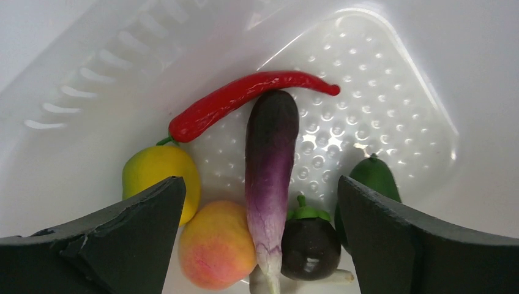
Operator: Which way does the yellow fruit at pixel 216,250 have to go in the picture to reach the red chili pepper? Up or down?
Robot: Up.
Operator: Looking at the picture, are the fingertips to the right or to the left of the red chili pepper?
Robot: Right.
Operator: is the robot's gripper to the right of the yellow fruit at pixel 216,250? Reply YES or NO.
Robot: YES.
Operator: Would a 200 millimetres advance along the gripper axis leave the fingertips short of the level of the red chili pepper? Reply YES or NO.
Robot: NO.
